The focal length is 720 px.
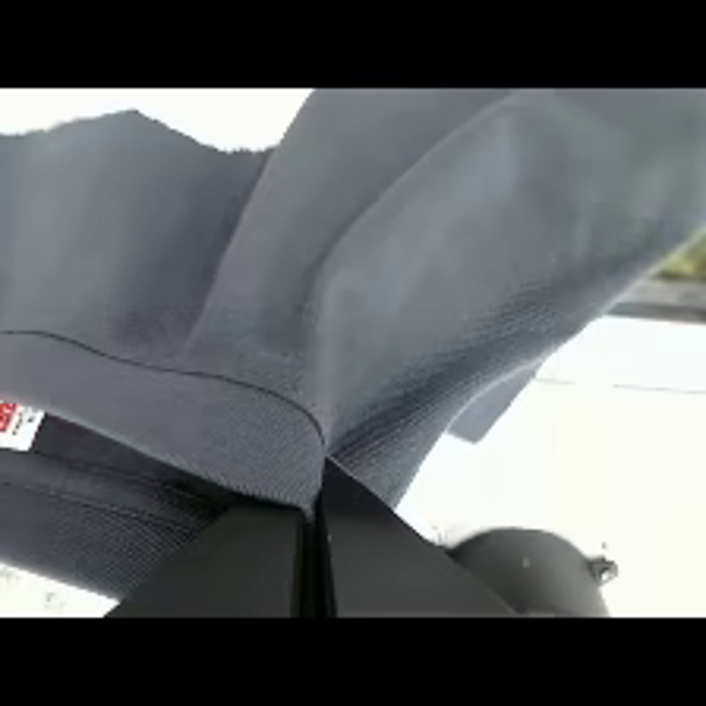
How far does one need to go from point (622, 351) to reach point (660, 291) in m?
0.037

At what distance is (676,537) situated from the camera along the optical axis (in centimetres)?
43.7

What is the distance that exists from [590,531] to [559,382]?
9.9 centimetres

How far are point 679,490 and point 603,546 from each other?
0.180ft

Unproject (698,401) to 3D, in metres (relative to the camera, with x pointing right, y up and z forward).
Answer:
(0.218, -0.006, 0.404)

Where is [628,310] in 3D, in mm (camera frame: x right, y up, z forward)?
(172, 43, 387)

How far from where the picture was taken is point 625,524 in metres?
0.436

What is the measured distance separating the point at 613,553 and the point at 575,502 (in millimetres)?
42

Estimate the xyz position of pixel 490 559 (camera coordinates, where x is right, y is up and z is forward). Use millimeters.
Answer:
(104, -96, 412)

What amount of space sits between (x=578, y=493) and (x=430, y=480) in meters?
0.088

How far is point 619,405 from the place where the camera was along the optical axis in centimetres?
40.9

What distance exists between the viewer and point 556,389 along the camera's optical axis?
0.409 meters

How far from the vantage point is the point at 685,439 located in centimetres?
41.4

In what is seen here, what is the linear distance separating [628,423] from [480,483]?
0.090 m

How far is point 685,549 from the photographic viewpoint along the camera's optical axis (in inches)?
17.32

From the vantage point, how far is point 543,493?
1.418ft

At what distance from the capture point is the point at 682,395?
40.4 cm

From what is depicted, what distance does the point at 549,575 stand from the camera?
0.396 metres
